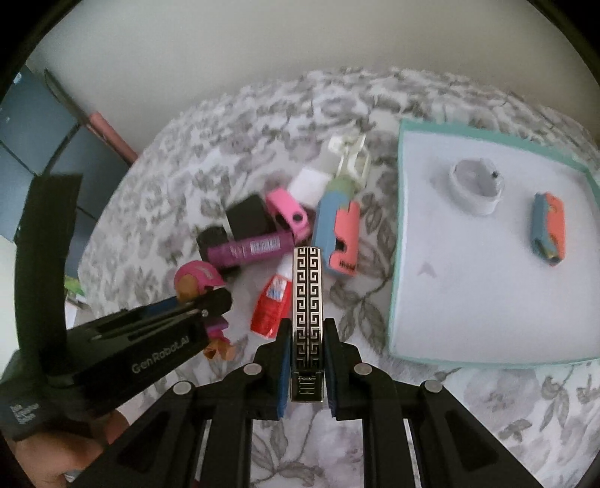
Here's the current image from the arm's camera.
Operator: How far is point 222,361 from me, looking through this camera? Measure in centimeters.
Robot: 20.0
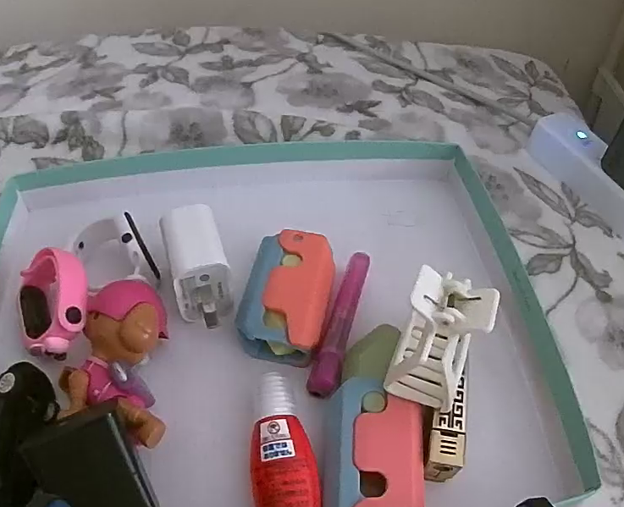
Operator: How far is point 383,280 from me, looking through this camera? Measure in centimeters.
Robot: 29.1
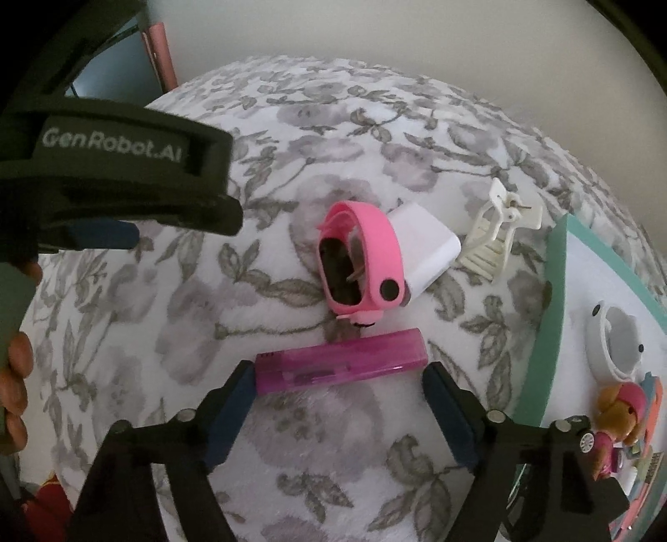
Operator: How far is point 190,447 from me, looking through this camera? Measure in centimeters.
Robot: 5.7
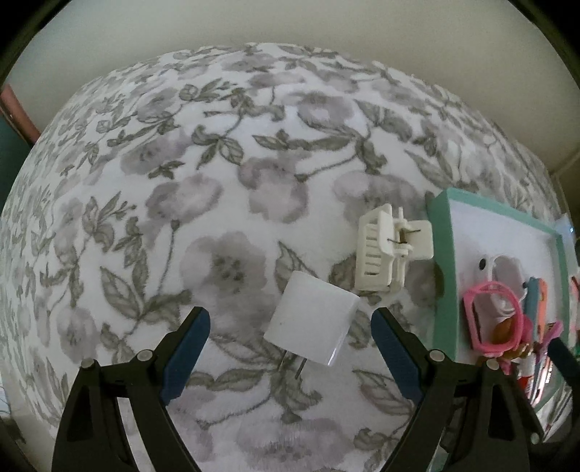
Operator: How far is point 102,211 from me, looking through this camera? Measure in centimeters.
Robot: 15.8
